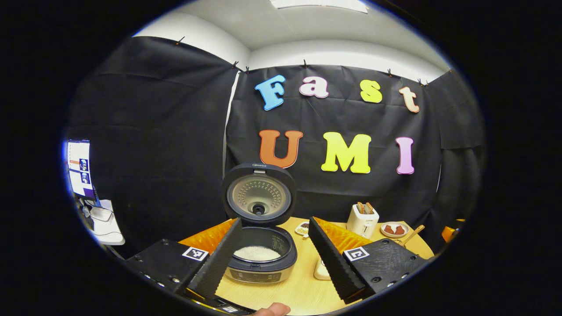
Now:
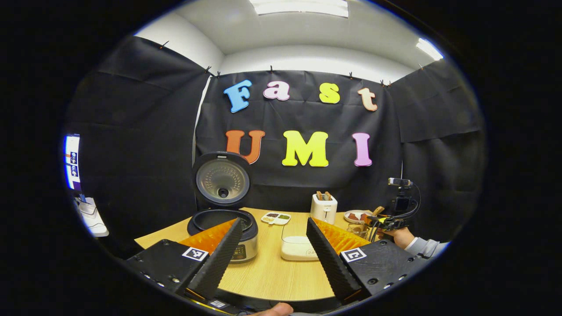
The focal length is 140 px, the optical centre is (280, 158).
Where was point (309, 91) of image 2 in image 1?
[349, 88]
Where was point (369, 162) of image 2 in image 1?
[411, 170]
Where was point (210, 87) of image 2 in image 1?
[239, 83]
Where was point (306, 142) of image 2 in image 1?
[348, 145]
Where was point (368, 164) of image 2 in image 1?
[410, 172]
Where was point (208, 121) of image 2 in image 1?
[239, 120]
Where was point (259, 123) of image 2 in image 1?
[296, 123]
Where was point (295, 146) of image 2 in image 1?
[336, 150]
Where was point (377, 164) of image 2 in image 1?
[418, 172]
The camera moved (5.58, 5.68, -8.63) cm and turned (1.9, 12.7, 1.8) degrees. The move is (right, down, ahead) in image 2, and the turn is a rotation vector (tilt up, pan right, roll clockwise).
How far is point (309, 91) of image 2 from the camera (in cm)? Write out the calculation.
In image 1: (349, 88)
Lens distortion: too large to triangulate
Estimated depth ≈ 97.7 cm
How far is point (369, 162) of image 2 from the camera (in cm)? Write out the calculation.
In image 1: (411, 170)
Lens distortion: too large to triangulate
Estimated depth ≈ 88.5 cm
